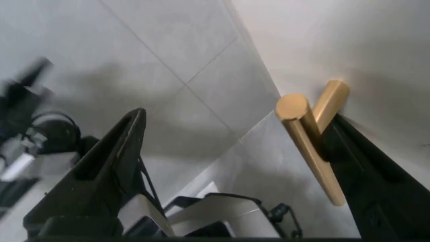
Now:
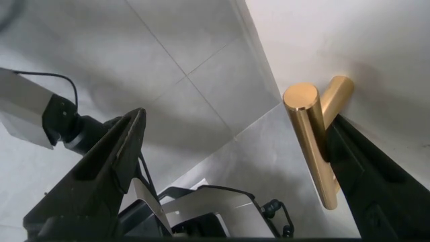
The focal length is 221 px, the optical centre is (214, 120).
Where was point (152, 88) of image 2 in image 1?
[152, 100]
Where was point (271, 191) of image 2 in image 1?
[279, 192]
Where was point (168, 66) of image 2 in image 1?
[166, 77]
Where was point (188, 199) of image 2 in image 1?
[195, 208]
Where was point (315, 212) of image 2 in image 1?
[325, 212]
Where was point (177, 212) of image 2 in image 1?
[186, 222]
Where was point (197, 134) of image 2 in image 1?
[201, 141]
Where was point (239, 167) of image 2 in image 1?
[246, 170]
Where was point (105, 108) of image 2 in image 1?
[108, 123]
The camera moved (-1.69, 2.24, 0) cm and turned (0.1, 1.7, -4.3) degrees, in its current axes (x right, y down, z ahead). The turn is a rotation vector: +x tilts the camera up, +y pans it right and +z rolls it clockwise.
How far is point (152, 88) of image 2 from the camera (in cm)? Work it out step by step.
In image 1: (152, 100)
Lens distortion: small
Without the rotation = (152, 100) rotated by (-0.1, -1.7, 4.3) degrees = (147, 95)
Shift in y = 95 - 88 = 7 px, too small to triangulate
Depth by eye ≈ 72.1 cm
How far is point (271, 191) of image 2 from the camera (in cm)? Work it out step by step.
In image 1: (279, 192)
Lens distortion: small
Without the rotation = (279, 192) rotated by (-0.1, -1.7, 4.3) degrees = (266, 196)
Shift in x = 266 - 271 = -5 px, too small to triangulate
Depth by eye ≈ 83.7 cm
